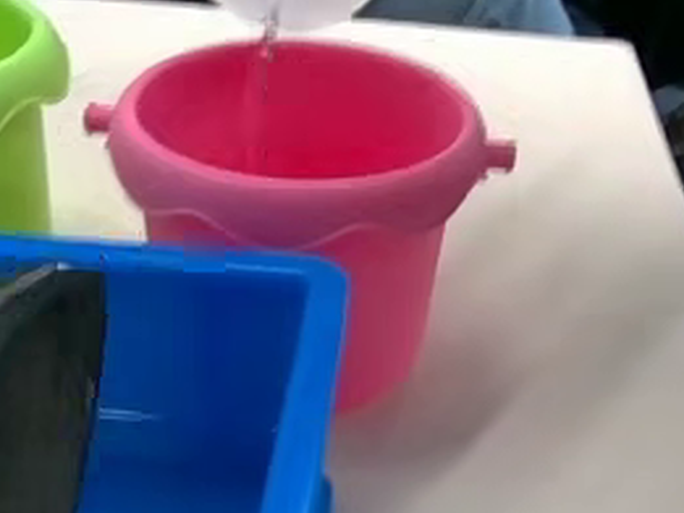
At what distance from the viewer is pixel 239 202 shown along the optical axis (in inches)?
10.94

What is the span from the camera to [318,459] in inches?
8.35

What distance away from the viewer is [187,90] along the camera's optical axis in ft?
1.131

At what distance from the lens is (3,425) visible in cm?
7.0

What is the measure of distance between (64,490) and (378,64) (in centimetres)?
28.3

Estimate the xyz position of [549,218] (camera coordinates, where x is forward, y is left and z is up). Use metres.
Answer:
(0.443, -0.088, 0.016)

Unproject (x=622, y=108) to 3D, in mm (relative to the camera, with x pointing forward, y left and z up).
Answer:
(541, -145, 76)

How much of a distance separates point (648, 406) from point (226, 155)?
169 millimetres

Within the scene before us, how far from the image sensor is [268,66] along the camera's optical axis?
14.21 inches

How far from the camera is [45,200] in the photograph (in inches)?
14.73

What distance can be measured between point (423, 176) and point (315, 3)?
0.095 meters

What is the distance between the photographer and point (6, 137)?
0.337m

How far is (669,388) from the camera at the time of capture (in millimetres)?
355

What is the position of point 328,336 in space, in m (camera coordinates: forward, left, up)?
(0.242, 0.004, -0.019)

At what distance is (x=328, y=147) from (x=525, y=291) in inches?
3.76

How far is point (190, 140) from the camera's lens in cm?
34.7
